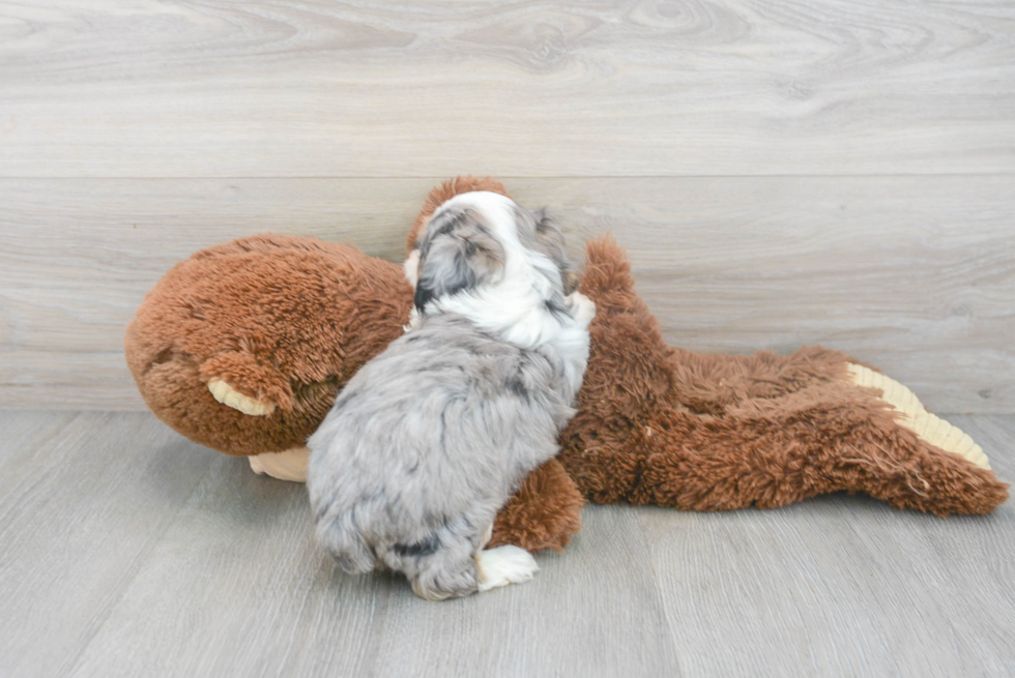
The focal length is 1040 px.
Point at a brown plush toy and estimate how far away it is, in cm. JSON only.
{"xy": [622, 432], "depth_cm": 72.6}
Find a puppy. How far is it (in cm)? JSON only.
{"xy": [456, 404], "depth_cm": 61.8}
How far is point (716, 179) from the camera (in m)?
0.78
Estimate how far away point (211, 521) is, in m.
0.71
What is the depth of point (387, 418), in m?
0.61
